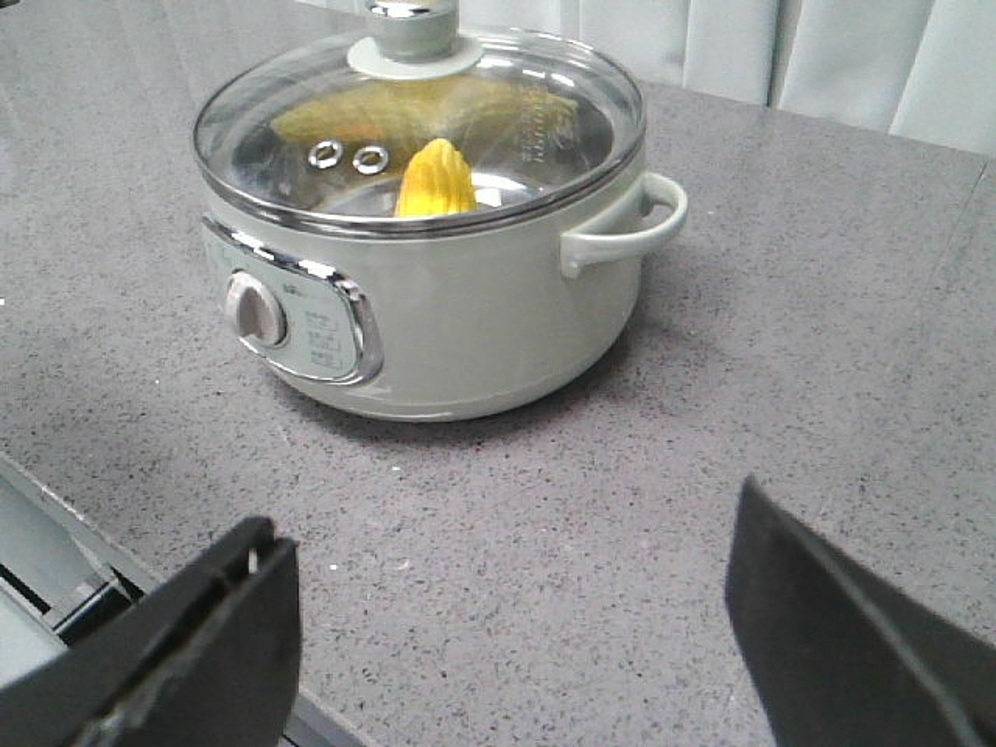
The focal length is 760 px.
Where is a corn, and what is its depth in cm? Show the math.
Location: (438, 187)
Endpoints: (403, 180), (470, 174)
Size in pixels = √((470 − 403)² + (180 − 174)²) = 67 px
True size ≈ 3.8 cm
Depth = focal length × true size ÷ size in pixels = 760 × 3.8 ÷ 67 = 43.1 cm
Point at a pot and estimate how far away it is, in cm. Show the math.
Location: (433, 312)
Endpoints: (222, 302), (643, 114)
Size in pixels = √((643 − 222)² + (302 − 114)²) = 461 px
True size ≈ 23.0 cm
Depth = focal length × true size ÷ size in pixels = 760 × 23.0 ÷ 461 = 37.9 cm
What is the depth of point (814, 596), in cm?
8.8
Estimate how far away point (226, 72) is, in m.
0.819
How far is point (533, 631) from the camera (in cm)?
33.4
